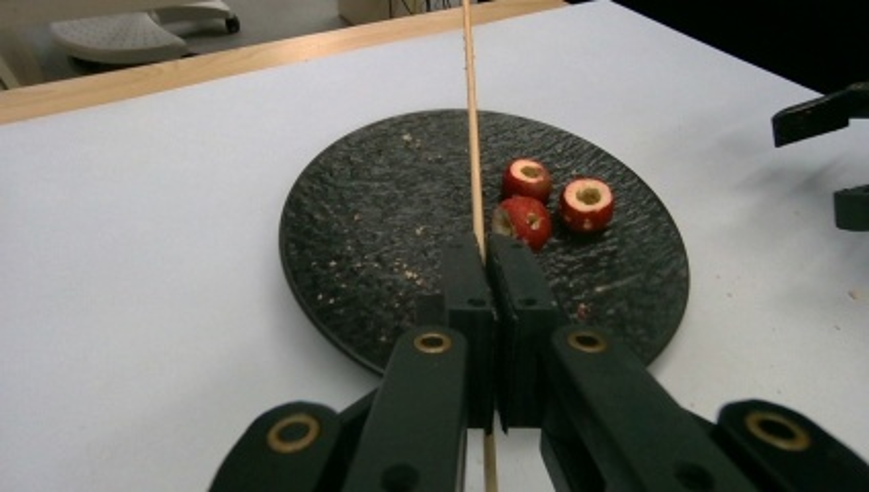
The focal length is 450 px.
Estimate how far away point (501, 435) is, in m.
0.178
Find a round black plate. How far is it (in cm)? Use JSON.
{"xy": [378, 201], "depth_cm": 24.8}
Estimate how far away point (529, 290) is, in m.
0.083
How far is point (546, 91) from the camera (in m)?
0.381
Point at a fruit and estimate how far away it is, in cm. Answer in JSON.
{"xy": [519, 218], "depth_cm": 21.3}
